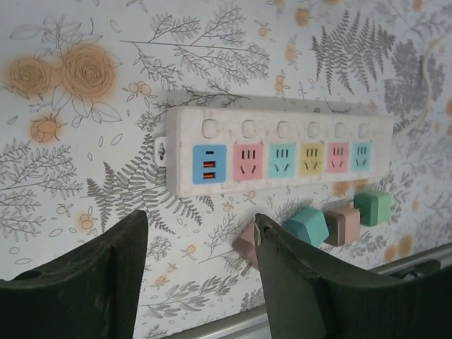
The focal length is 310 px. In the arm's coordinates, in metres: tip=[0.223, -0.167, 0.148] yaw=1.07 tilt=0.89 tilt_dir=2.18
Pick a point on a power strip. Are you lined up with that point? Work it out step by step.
Power strip: at (222, 150)
Spot straight below the gripper: (125, 186)
Gap right in the image ≈ 0.080 m
Gap up in the image ≈ 0.031 m
Image right, in the arm's axes = (cos(yaw), sin(yaw)) = (cos(1.07), sin(1.07)) = (0.480, 0.877)
Image up, in the arm's axes = (-sin(yaw), cos(yaw)) = (-0.877, 0.480)
Move = gap right × image right + gap up × image up = 0.080 × (0.480, 0.877) + 0.031 × (-0.877, 0.480) = (0.011, 0.085) m
Goal = tip + move = (0.223, -0.167) + (0.011, 0.085) = (0.234, -0.082) m
Length of the move = √(0.011² + 0.085²) = 0.086 m
Lined up (within 0.02 m)? 0.086 ≥ 0.02, so no
